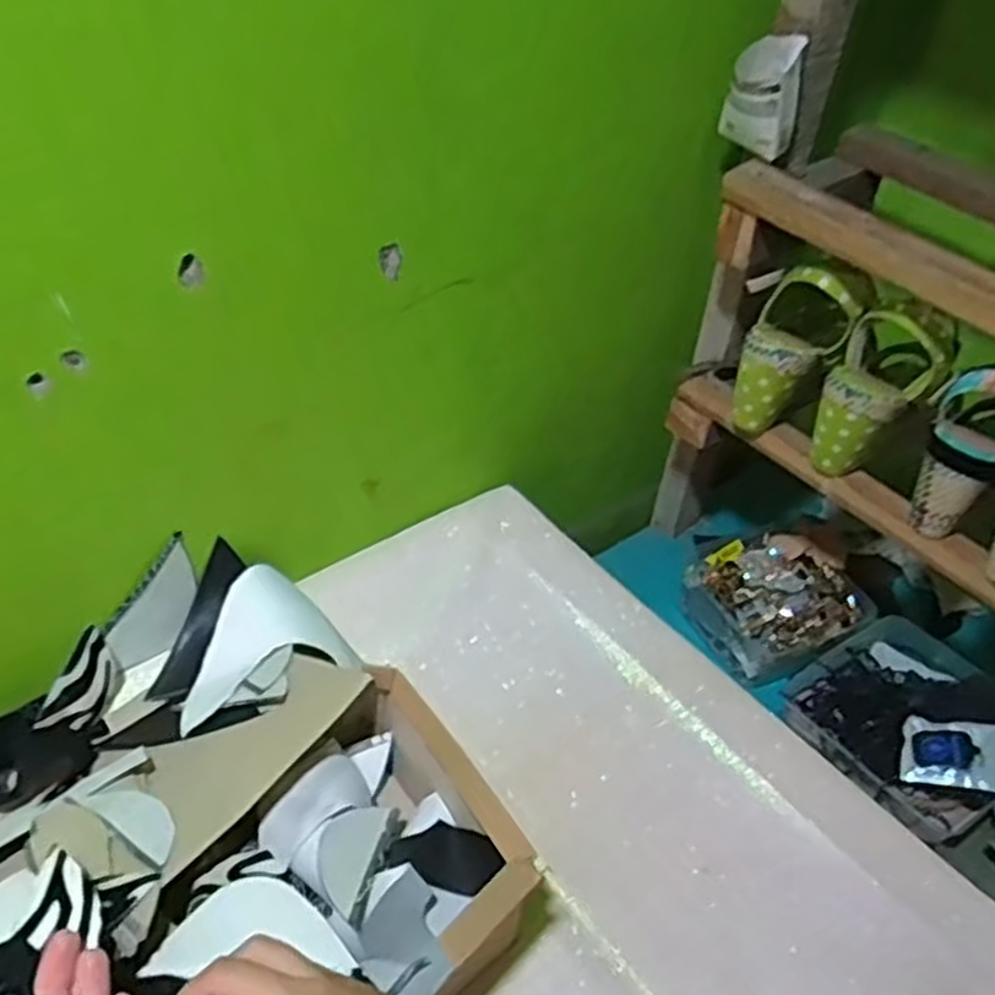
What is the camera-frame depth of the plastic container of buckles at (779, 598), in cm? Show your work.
Opposite edges: (711, 647), (833, 556)
Physical size across the line of sight ≈ 16.4 cm
Apparent size = √((833 - 711)² + (647 - 556)²) = 152 px
Focal length ≈ 890 px
Depth = focal length × physical size / apparent size = 890 × 16.4 / 152 = 96.0 cm
